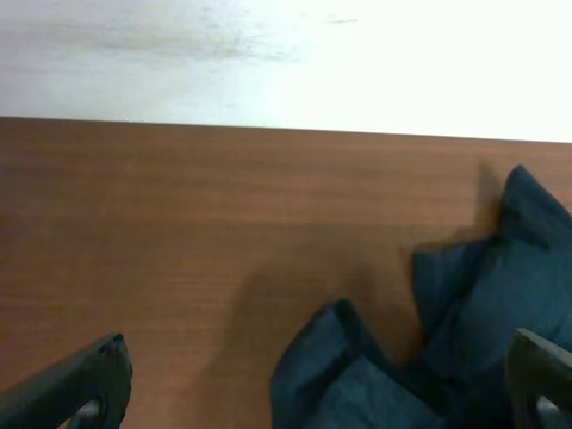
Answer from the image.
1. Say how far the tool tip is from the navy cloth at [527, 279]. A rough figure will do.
0.41 meters
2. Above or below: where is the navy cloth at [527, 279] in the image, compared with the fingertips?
above
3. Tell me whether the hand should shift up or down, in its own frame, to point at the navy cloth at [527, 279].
down
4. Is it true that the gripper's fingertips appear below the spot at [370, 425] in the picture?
no
